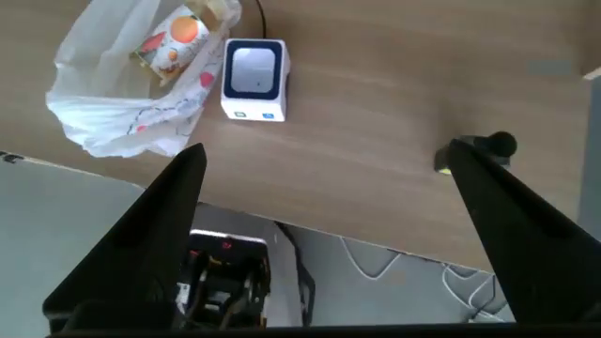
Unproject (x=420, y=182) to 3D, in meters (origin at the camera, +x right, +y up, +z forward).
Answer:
(0.187, -0.021, 0.474)

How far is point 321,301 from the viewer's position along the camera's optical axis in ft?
3.841

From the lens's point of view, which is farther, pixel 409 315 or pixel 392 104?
pixel 409 315

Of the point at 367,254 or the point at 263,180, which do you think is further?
the point at 367,254

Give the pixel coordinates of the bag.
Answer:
(112, 112)

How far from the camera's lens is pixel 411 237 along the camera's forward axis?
464 mm

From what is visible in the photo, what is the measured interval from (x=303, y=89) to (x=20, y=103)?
504mm

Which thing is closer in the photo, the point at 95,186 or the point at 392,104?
the point at 392,104

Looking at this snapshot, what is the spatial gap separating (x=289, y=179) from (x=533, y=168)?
0.377 metres

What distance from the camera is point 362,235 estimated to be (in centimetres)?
46.9

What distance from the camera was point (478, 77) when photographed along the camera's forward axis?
49.5 centimetres

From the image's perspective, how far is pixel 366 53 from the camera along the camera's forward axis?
513mm

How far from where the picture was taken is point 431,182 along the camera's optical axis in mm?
473

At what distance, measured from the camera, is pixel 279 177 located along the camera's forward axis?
19.26 inches

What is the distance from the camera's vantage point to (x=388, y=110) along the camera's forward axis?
19.50 inches

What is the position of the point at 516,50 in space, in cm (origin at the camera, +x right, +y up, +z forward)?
(35.6, 19.5, 49.8)

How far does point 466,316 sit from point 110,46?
1.341 meters

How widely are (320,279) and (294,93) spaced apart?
881 mm
